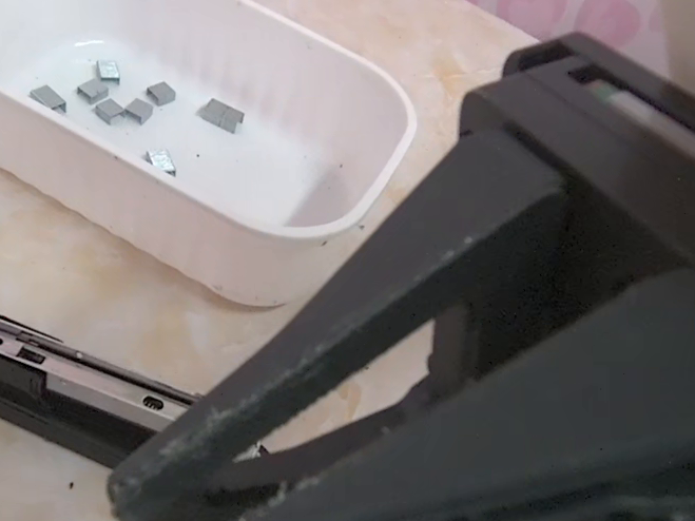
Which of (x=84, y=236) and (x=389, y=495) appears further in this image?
(x=84, y=236)

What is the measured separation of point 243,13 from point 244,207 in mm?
112

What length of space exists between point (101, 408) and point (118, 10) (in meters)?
0.277

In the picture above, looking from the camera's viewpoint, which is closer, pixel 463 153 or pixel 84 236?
pixel 463 153

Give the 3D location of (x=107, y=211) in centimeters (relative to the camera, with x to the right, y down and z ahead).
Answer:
(-12.6, -2.3, 35.3)

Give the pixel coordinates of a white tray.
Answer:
(173, 217)

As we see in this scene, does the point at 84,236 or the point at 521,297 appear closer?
the point at 521,297

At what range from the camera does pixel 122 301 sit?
344 mm

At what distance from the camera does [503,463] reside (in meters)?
0.083

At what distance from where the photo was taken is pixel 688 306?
0.290 ft

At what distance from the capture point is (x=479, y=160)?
114 millimetres

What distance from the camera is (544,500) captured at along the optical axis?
85mm

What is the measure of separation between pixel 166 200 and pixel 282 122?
148 mm

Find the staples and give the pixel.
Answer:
(109, 113)

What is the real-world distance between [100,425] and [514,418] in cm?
23.9

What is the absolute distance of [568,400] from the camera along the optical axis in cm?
8.5

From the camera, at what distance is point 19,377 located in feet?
0.896

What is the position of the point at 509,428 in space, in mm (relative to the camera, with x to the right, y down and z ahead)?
(18, 19, 86)

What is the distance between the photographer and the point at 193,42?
1.492 feet
